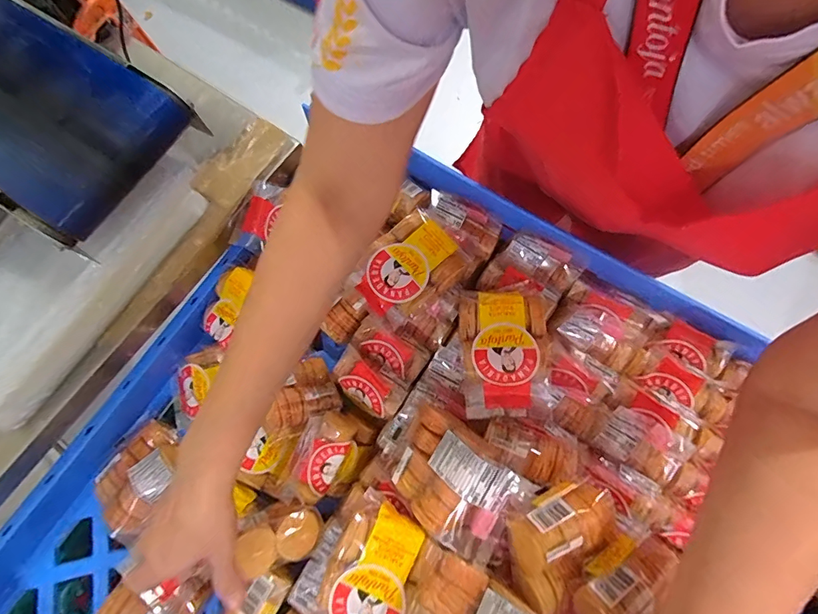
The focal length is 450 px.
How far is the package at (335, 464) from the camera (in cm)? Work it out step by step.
Edge pixels: (351, 412), (307, 505)
Real size ~ 11.2 cm
Size in pixels = sqrt((351 - 307)**2 + (505 - 412)**2) = 103 px
Depth = focal length * real size / size in pixels = 450 * 11.2 / 103 = 48.9 cm
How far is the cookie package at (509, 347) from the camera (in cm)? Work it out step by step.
Edge pixels: (504, 291), (504, 415)
Real size ~ 12.7 cm
Size in pixels = 415 - 291 = 124 px
Depth = focal length * real size / size in pixels = 450 * 12.7 / 124 = 46.1 cm
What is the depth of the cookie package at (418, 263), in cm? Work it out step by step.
Edge pixels: (363, 299), (455, 235)
Real size ~ 12.1 cm
Size in pixels = sqrt((455 - 363)**2 + (299 - 235)**2) = 112 px
Depth = focal length * real size / size in pixels = 450 * 12.1 / 112 = 48.6 cm
